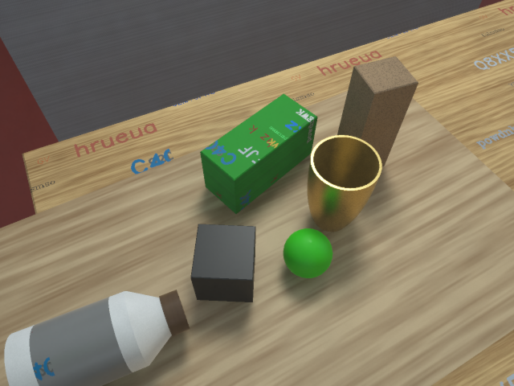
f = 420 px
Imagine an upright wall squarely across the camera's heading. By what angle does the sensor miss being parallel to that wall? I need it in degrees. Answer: 55°
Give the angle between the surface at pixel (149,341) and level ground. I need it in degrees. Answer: 59°
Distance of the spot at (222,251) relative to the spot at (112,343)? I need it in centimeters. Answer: 9.6 cm
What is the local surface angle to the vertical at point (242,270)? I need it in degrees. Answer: 90°
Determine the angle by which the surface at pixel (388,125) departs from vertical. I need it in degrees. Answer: 0°
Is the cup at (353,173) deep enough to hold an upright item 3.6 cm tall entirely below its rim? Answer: yes
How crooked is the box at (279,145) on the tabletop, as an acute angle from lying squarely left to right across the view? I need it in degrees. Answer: 45°
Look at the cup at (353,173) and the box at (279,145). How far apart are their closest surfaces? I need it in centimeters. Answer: 3.5 cm
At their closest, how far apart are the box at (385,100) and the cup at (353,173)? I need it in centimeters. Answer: 2.3 cm
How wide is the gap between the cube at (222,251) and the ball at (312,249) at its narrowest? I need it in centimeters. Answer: 2.3 cm
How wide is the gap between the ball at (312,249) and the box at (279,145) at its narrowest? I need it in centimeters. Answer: 5.7 cm
